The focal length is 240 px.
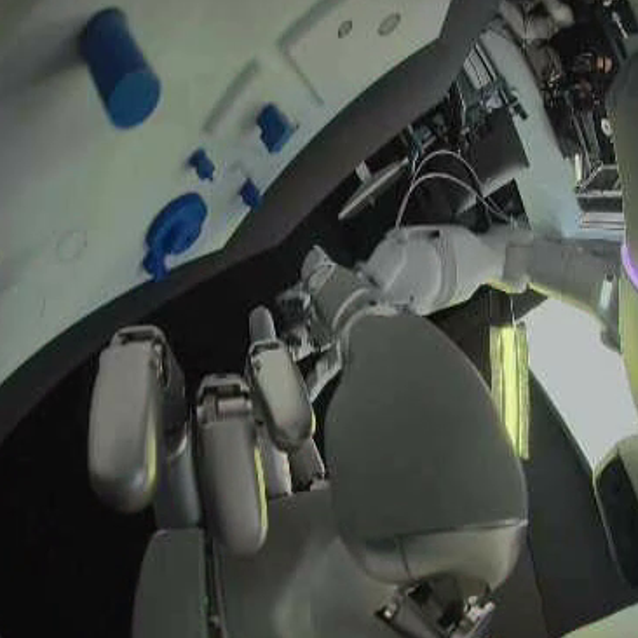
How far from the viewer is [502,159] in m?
0.984

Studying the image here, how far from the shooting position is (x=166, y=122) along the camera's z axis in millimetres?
101

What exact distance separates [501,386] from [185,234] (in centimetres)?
84.2

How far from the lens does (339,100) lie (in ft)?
0.711

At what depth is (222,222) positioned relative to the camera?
285mm

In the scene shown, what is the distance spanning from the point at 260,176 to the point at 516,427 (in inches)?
32.40

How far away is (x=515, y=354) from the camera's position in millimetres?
582

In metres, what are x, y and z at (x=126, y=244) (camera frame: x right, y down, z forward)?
(-0.154, -0.052, 0.151)

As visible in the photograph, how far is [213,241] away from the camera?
1.028 ft

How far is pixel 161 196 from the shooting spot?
14.9cm

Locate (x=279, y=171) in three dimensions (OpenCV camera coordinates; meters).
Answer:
(-0.053, -0.158, 0.292)

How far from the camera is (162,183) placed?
0.141 meters

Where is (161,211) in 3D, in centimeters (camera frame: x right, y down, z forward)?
(-12.8, -7.3, 16.3)

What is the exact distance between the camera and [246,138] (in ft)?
0.563
